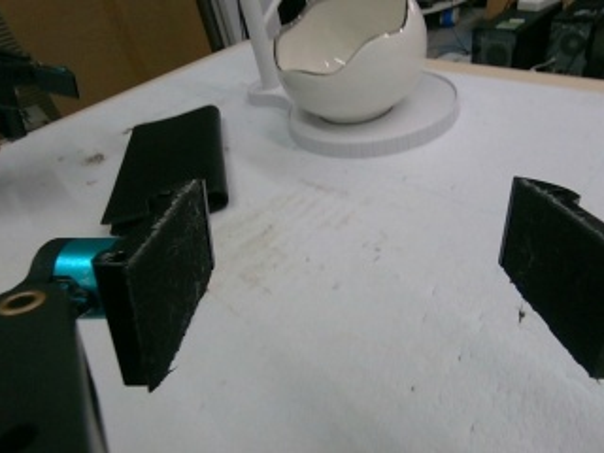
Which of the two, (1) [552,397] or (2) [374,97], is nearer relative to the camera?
(1) [552,397]

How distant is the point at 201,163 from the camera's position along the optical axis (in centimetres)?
35.8

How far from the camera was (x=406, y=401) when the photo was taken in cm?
18.0

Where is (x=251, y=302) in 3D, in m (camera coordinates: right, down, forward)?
(-0.029, 0.045, 0.246)

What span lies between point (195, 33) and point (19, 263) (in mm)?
1876

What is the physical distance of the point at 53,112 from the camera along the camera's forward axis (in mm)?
2123

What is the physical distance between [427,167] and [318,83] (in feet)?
0.359

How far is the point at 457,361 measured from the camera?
0.189m

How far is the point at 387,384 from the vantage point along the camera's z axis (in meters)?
0.188

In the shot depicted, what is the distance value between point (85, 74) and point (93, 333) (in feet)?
5.984

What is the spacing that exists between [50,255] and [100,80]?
78.57 inches

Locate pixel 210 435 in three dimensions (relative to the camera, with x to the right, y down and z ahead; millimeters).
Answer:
(-42, 95, 189)

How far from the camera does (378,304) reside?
225 mm

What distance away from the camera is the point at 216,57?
68.2cm

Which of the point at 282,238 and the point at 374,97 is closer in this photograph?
the point at 282,238

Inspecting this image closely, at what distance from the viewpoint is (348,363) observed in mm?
201

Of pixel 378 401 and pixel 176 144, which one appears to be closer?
pixel 378 401
